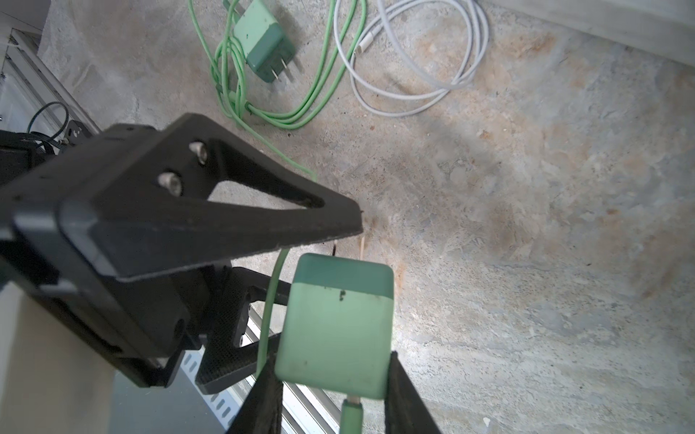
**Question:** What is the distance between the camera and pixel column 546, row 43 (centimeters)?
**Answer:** approx. 16.8 cm

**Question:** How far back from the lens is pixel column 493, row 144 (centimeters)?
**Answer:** approx. 18.3 cm

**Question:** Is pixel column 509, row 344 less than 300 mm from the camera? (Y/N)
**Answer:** Y

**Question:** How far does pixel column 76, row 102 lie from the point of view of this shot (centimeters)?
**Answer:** approx. 35.0 cm

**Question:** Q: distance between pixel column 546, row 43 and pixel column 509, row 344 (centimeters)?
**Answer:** approx. 20.5 cm

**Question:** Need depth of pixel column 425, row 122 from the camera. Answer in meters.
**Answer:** approx. 0.198 m

